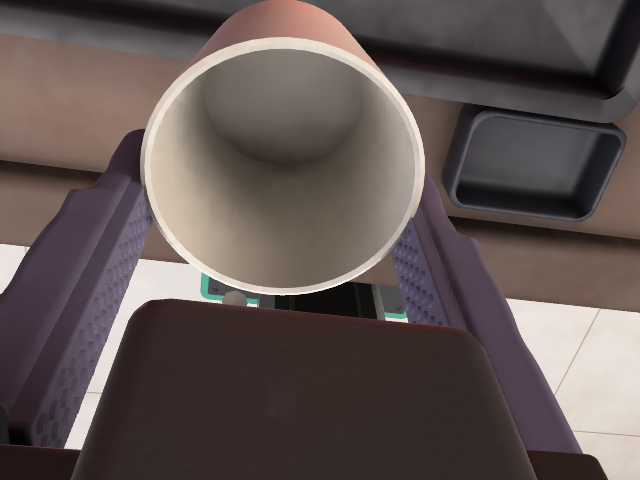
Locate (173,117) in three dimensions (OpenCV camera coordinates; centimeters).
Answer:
(-3.6, -3.0, 14.4)

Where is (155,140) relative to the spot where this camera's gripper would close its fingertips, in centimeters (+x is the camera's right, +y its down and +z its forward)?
(-2.4, -0.3, -3.9)

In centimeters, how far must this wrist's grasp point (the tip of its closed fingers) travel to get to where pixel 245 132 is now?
3.3

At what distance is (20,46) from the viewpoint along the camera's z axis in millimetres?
309

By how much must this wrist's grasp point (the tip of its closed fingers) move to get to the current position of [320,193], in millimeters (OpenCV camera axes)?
(12, 4, 14)

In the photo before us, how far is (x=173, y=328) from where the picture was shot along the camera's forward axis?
1.83 inches

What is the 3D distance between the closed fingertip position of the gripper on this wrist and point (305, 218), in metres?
0.015

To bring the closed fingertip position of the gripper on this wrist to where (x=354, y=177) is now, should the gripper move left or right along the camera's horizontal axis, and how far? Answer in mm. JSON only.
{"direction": "right", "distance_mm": 22}

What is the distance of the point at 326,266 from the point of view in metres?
0.153

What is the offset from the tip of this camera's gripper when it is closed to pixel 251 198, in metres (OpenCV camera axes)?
(-0.009, 0.006, 0.012)

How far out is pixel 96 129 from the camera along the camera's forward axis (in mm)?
335

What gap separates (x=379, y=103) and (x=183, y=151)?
0.055 m

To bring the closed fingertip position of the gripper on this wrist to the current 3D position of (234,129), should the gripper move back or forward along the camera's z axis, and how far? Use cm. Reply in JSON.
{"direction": "forward", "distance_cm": 2.5}

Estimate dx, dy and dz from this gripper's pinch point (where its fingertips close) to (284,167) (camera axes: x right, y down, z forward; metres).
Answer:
(-0.001, -0.006, 0.032)

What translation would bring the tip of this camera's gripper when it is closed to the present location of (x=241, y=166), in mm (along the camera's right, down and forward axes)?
(-14, -5, 23)

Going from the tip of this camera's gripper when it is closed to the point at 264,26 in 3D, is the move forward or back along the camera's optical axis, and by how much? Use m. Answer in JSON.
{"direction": "back", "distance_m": 0.037}

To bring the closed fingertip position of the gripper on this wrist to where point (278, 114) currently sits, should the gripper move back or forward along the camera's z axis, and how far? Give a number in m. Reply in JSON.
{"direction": "forward", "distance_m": 0.023}

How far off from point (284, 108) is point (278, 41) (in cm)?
7.3

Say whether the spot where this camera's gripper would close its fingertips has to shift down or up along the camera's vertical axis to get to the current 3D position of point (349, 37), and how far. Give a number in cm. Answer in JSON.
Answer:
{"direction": "up", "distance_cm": 3.3}

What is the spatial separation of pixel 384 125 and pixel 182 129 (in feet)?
0.179
